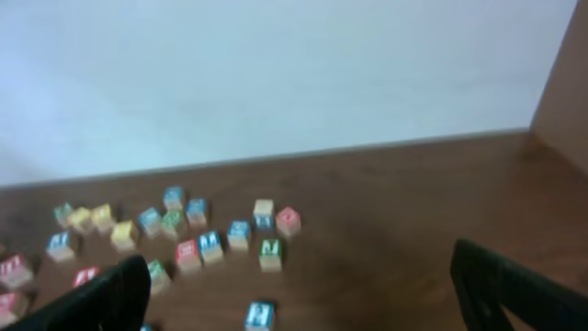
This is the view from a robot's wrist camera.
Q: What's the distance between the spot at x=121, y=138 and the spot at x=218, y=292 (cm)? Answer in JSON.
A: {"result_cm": 38.8}
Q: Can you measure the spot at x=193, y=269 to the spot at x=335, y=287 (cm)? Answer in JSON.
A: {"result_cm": 21.5}
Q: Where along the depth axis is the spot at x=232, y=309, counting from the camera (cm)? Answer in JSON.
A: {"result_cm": 40.2}
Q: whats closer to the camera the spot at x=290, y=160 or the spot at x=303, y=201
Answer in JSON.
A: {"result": "spot at x=303, y=201"}
